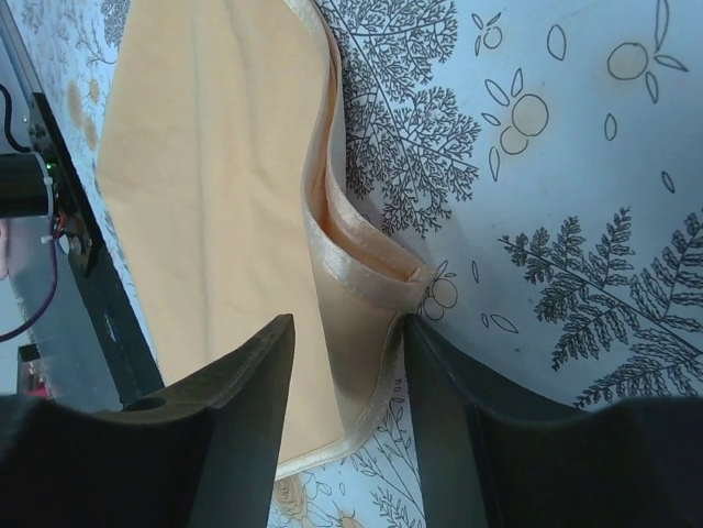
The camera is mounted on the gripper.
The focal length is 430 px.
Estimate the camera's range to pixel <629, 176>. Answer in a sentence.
That's 10.2 cm.
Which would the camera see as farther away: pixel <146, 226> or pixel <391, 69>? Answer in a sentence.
Pixel <146, 226> is farther.
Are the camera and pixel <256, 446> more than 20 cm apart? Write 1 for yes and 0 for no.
0
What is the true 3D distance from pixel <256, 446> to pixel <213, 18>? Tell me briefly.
Roughly 18.8 cm in a straight line.
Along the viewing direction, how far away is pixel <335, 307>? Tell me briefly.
Roughly 14.7 cm from the viewpoint.
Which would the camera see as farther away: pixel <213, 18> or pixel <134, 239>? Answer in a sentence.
I think pixel <134, 239>.
